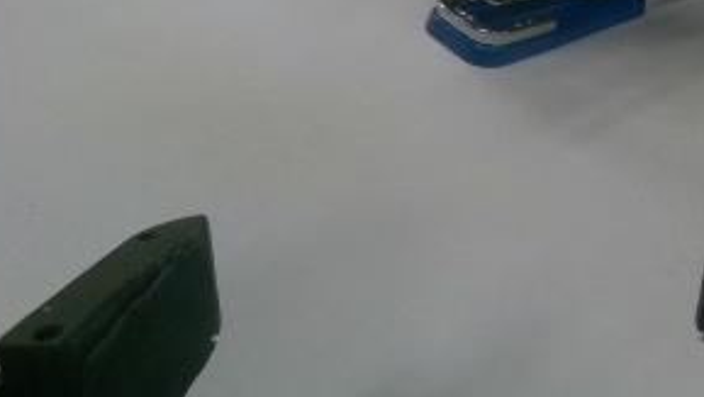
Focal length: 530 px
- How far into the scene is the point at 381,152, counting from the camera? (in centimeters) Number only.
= 21.4
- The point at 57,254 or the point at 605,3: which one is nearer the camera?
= point at 57,254
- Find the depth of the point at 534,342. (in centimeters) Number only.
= 15.2
